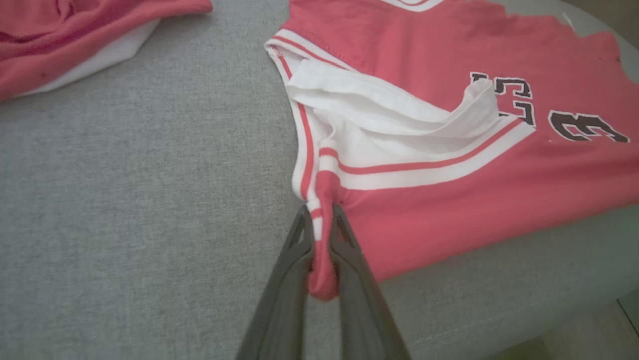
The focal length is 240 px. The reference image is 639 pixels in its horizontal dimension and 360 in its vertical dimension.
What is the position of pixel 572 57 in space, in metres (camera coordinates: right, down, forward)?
(0.271, -0.144, 0.244)

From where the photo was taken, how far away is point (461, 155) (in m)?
0.140

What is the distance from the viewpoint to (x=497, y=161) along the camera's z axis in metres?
0.140

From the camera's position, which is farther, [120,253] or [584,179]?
[584,179]

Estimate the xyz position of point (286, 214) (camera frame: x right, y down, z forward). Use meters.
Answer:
(-0.017, 0.012, 0.128)

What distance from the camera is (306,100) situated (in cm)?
14.7

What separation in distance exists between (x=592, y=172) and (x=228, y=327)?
233 millimetres

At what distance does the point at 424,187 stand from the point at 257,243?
0.290 feet

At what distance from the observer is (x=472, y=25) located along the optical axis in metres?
0.218

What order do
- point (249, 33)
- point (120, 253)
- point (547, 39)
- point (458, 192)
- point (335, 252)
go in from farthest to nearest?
1. point (547, 39)
2. point (249, 33)
3. point (458, 192)
4. point (120, 253)
5. point (335, 252)

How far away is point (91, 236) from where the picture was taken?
0.351ft

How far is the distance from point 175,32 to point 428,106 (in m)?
0.171

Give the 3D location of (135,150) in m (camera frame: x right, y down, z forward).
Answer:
(-0.096, -0.021, 0.123)

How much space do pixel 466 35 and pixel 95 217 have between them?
301mm

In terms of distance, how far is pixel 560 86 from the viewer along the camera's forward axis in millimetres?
217

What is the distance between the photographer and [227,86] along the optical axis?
148mm

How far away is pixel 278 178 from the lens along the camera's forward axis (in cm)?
13.3

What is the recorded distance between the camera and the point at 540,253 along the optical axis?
0.525 ft

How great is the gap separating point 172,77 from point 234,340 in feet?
0.489

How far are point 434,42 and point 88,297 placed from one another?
0.280 metres

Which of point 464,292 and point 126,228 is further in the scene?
point 464,292

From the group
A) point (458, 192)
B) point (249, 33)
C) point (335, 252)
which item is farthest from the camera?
point (249, 33)

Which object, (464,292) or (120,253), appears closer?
(120,253)
